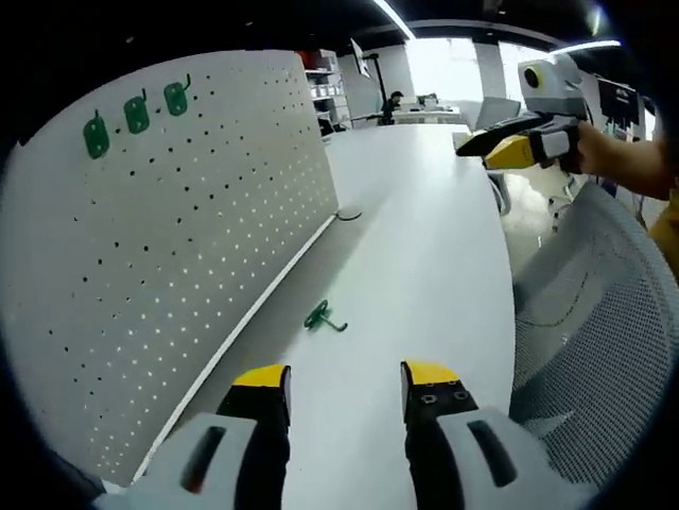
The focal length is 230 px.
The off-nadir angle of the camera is 53°.
